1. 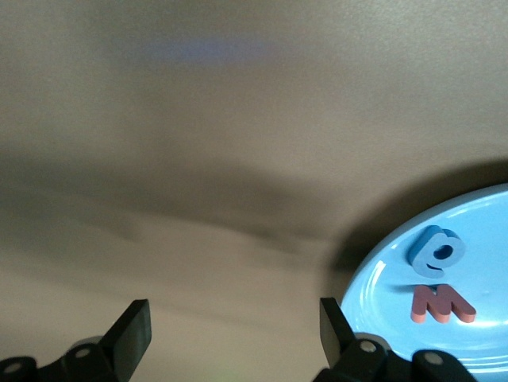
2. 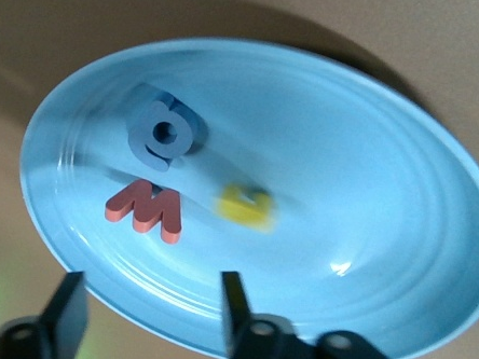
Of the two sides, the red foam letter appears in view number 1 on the right.
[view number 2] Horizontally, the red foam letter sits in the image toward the left.
